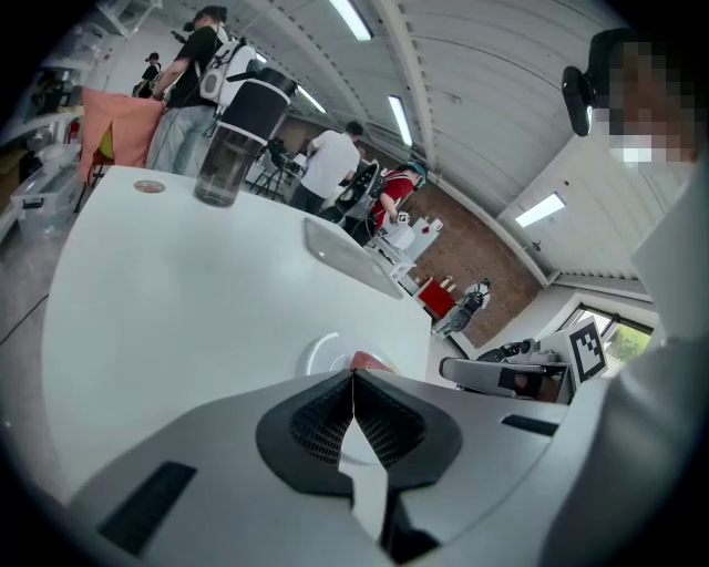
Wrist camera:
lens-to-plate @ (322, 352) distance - 0.18 m
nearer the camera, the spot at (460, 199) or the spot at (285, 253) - the spot at (285, 253)
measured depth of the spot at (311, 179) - 1.49 m
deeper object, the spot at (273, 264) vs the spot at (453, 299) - the spot at (453, 299)
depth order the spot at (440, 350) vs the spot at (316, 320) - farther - the spot at (440, 350)
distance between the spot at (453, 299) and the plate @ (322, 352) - 3.74 m
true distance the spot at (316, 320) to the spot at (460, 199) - 4.16 m
